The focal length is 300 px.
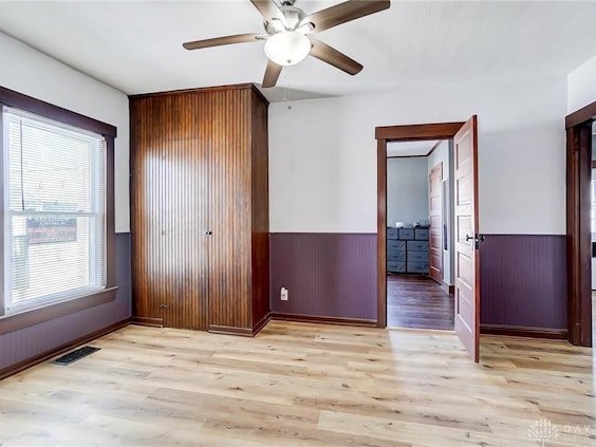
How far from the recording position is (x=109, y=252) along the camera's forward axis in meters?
3.29

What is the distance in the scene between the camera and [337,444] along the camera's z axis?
1607 millimetres

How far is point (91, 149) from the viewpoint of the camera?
3.16 metres

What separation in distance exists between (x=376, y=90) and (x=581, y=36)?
1662mm

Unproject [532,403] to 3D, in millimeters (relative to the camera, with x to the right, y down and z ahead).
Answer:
(1511, 1157, 1918)

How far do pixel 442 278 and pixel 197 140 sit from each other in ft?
15.1

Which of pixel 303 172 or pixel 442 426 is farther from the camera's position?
pixel 303 172

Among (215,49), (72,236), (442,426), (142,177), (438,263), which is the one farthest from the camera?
(438,263)

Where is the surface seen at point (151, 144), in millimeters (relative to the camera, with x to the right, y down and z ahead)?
(-1628, -885, 3445)

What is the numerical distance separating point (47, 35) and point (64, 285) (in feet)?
6.82

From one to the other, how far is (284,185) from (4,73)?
251 cm

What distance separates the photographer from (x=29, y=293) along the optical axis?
8.40 ft

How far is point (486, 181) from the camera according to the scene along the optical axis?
10.1 feet

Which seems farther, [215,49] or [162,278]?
[162,278]

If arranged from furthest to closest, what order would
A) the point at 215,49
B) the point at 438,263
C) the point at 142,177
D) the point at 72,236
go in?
the point at 438,263
the point at 142,177
the point at 72,236
the point at 215,49

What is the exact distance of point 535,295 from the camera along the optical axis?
9.84 feet

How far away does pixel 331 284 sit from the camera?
349 cm

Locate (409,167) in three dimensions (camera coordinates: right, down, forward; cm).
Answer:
(261, -131, 703)

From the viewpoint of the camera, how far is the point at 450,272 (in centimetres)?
481

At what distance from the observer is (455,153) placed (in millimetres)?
3104

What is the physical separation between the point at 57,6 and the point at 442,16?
8.40 feet

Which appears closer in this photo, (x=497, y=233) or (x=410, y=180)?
(x=497, y=233)

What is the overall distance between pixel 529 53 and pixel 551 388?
2620 mm
